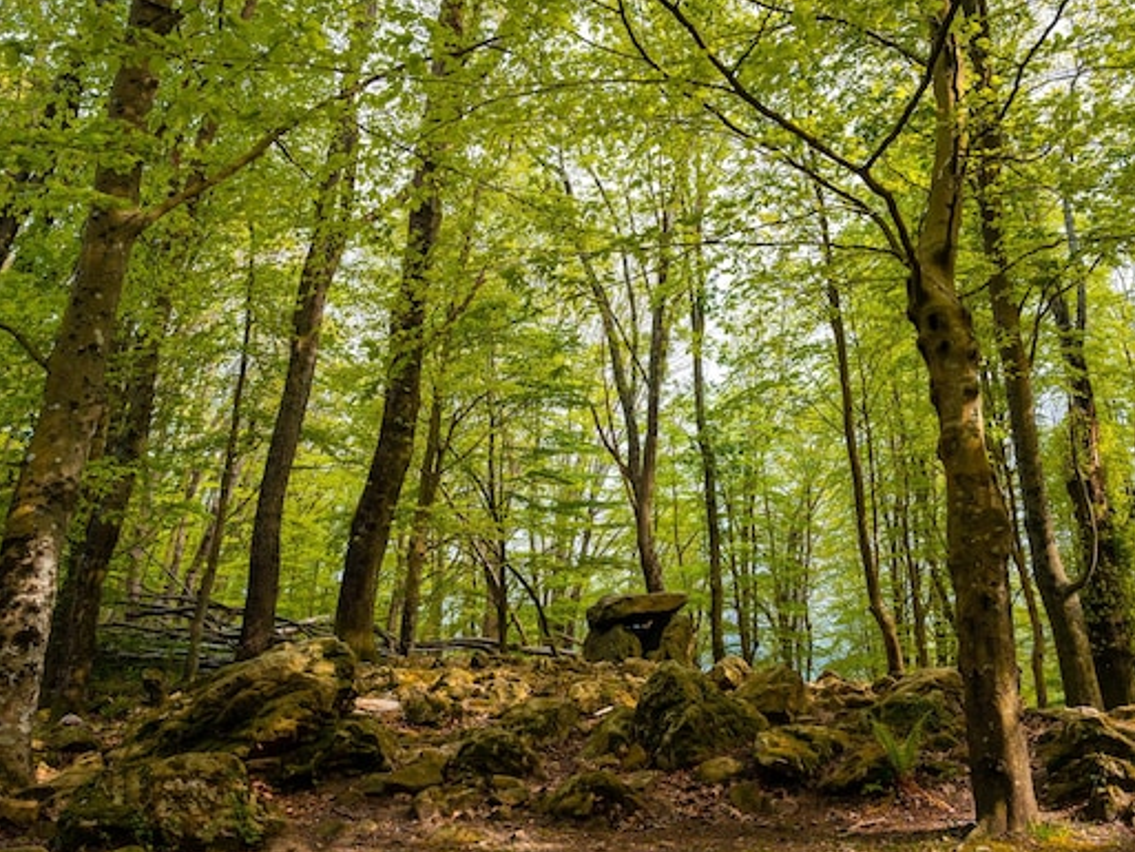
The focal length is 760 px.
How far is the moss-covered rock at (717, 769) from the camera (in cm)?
564.5
